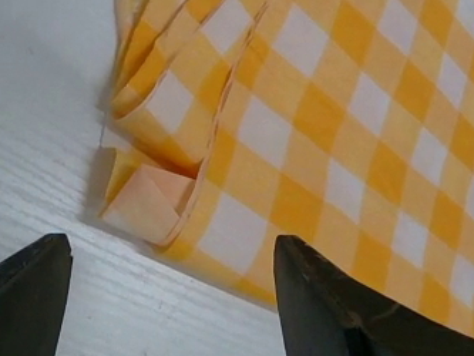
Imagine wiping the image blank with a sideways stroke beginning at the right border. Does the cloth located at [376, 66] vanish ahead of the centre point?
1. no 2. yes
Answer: 2
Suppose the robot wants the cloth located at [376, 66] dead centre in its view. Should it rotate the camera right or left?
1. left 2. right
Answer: 2
